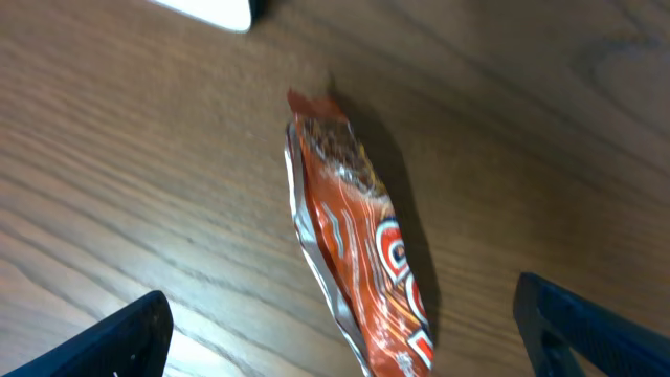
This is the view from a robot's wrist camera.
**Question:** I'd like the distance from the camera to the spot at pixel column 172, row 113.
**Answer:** 19.0 cm

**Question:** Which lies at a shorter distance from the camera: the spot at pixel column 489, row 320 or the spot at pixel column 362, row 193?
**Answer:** the spot at pixel column 362, row 193

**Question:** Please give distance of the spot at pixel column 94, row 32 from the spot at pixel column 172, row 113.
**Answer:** 6.1 cm

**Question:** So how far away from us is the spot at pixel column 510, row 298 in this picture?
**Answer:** 20.6 cm

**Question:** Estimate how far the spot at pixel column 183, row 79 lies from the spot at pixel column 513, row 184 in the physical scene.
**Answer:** 20.2 cm

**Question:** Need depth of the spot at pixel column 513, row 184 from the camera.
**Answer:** 20.3 cm

